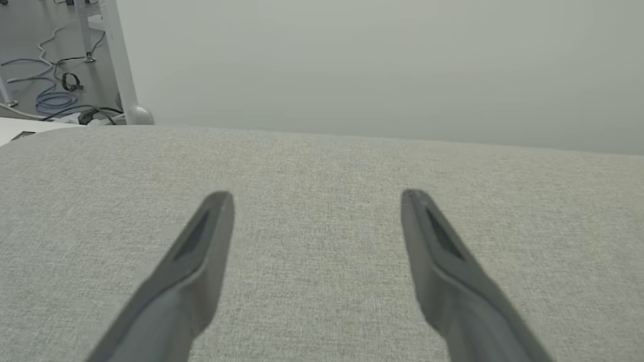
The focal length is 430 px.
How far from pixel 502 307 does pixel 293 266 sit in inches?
8.35

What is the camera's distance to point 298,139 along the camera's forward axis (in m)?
0.438

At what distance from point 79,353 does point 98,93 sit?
1331 mm

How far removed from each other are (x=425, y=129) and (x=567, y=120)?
203mm

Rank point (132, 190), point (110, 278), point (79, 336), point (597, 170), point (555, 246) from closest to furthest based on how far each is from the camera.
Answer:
1. point (79, 336)
2. point (110, 278)
3. point (555, 246)
4. point (132, 190)
5. point (597, 170)

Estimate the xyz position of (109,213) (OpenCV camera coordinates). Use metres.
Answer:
(-0.163, 0.025, 0.315)

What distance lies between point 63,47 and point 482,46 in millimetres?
1737

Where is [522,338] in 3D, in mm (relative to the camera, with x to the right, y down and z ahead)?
(32, 26, 70)

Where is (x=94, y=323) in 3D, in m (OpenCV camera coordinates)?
(-0.132, 0.083, 0.237)

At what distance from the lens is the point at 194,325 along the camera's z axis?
0.077 m

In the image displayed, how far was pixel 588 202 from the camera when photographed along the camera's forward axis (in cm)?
35.6

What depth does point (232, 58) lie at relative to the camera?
0.642 meters

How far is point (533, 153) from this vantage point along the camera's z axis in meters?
0.438

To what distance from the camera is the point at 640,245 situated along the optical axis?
0.315 m

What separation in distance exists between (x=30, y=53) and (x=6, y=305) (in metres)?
1.807

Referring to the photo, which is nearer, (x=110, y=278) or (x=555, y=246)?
(x=110, y=278)

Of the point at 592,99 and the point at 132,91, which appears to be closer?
the point at 592,99

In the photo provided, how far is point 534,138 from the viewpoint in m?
0.663

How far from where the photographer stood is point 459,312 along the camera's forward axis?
0.077 meters

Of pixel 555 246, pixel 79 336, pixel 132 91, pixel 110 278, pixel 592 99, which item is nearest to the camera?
pixel 79 336

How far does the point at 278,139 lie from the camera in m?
0.436

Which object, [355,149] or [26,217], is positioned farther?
[355,149]

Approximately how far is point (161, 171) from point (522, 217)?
0.984 feet
